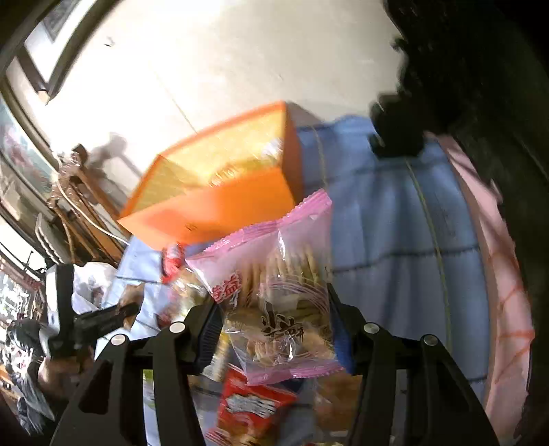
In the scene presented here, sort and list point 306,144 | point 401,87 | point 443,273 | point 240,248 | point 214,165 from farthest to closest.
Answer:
point 214,165 > point 306,144 > point 401,87 > point 443,273 > point 240,248

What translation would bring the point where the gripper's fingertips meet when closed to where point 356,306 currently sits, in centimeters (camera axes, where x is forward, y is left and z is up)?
(8.4, -8.9, -4.5)

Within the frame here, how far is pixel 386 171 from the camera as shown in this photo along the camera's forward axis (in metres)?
0.30

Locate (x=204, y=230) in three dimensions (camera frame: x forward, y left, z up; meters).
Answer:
(0.323, 0.113, 0.004)

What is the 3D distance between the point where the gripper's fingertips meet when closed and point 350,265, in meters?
0.15

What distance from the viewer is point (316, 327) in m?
0.09

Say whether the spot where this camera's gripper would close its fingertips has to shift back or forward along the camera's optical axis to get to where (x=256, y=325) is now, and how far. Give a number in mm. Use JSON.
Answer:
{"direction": "back", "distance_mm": 34}

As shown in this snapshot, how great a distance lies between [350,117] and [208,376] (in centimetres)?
49.1

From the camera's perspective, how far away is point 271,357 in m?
0.09

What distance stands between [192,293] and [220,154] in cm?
31.5

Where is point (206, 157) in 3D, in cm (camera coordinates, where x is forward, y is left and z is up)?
(44.7, 15.9, 17.4)

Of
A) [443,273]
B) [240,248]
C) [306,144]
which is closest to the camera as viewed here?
[240,248]

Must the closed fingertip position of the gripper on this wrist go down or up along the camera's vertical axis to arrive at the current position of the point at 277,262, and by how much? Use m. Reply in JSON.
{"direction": "up", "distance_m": 0.023}

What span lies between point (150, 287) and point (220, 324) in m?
0.34

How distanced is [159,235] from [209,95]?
29.5cm

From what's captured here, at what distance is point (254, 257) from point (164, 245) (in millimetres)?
344

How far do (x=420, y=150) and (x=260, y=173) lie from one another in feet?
0.95

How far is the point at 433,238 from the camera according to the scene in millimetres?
214

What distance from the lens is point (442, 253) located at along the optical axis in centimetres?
19.9

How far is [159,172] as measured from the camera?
430 mm

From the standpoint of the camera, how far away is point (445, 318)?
0.521ft

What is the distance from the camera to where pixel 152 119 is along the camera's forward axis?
39.5 cm

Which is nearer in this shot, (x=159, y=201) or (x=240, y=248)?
(x=240, y=248)

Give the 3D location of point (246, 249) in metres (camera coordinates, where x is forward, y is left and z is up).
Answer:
(0.099, 0.014, -0.008)

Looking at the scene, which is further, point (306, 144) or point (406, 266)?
point (306, 144)

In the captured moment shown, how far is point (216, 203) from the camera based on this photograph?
26.9 cm
